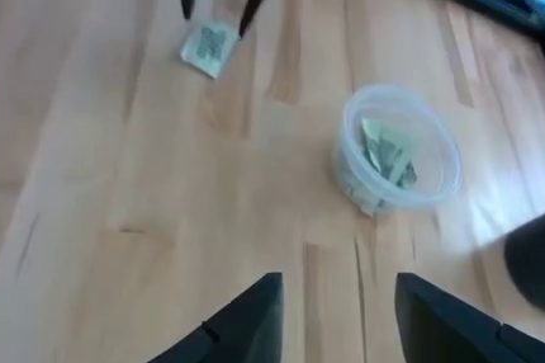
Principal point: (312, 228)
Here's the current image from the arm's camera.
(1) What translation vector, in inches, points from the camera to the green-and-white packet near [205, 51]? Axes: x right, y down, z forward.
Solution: [-3.3, -5.6, 13.3]
